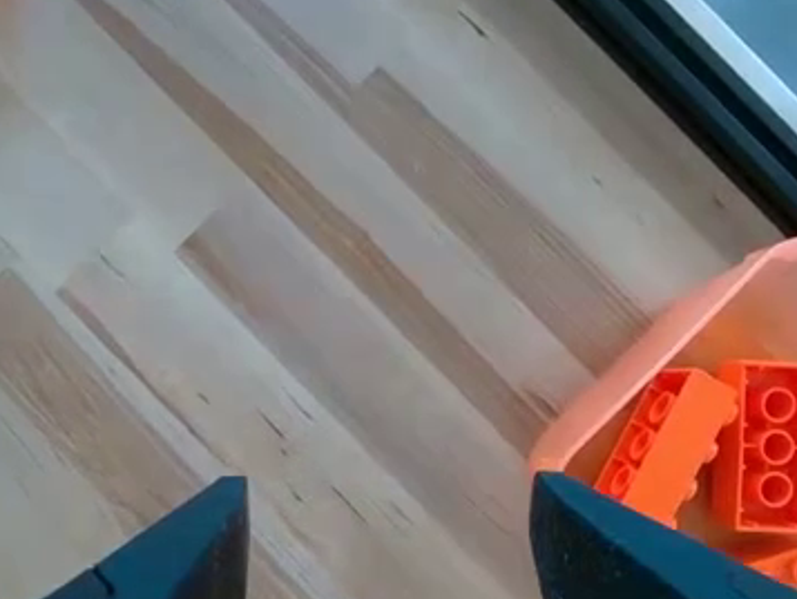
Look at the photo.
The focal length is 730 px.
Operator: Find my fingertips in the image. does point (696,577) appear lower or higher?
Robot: Lower
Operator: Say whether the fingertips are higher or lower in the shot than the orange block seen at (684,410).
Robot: Lower
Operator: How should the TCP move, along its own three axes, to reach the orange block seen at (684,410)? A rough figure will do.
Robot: Right 119 mm; down 49 mm; forward 150 mm
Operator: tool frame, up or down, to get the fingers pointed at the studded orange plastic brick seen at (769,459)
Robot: Down
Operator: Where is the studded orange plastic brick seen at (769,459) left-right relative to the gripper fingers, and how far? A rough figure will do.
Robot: Right 158 mm
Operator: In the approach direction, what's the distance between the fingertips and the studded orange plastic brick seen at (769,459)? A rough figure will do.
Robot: 153 mm
